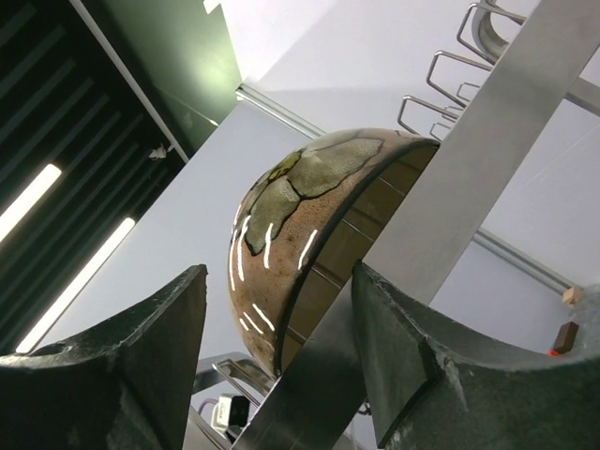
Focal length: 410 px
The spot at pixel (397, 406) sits 9.1 cm from the camera.
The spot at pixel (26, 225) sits 208.2 cm from the camera.
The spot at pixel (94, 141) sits 222.0 cm from the camera.
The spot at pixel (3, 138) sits 177.1 cm from the camera.
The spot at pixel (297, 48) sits 79.2 cm from the camera.
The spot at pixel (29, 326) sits 243.9 cm from the camera.
